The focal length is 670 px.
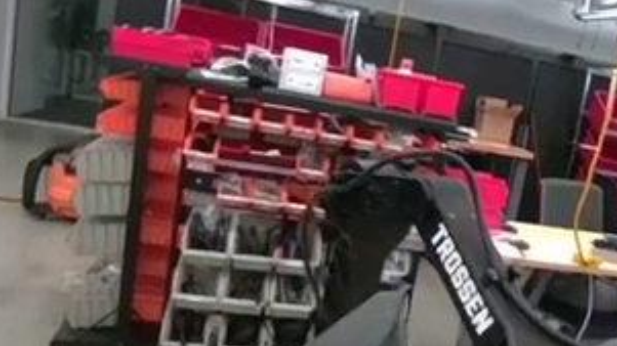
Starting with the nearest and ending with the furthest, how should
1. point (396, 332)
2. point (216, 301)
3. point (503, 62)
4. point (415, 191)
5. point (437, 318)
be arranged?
point (396, 332), point (415, 191), point (216, 301), point (437, 318), point (503, 62)

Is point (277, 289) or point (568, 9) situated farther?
point (568, 9)

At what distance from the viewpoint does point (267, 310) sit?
7.438ft

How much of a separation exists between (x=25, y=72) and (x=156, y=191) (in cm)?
380.7

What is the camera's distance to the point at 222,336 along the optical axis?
230.6 centimetres

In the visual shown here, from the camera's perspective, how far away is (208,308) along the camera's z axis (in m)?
2.286

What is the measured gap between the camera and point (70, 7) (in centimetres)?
580.4

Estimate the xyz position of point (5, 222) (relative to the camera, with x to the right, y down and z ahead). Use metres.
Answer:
(-1.731, 0.298, 4.302)

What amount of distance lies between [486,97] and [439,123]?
9.735ft

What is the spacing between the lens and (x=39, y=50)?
5.847 metres

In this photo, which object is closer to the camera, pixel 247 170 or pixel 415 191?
pixel 415 191

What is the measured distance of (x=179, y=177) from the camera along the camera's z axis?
2408mm

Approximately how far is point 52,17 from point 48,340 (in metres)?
3.641

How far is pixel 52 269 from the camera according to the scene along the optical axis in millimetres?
3657

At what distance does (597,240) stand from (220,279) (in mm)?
1593

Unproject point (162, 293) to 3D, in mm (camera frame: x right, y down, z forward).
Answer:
(-516, 447, 2572)

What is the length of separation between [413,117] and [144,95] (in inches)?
38.23

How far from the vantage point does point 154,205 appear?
2570 mm

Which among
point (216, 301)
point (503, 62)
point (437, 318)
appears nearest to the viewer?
point (216, 301)

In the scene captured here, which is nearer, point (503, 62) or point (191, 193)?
point (191, 193)

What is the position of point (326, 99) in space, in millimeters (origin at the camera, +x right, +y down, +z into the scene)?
(70, -239, 2208)

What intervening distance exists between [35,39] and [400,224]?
19.138 feet

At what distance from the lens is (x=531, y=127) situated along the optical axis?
4.982 metres
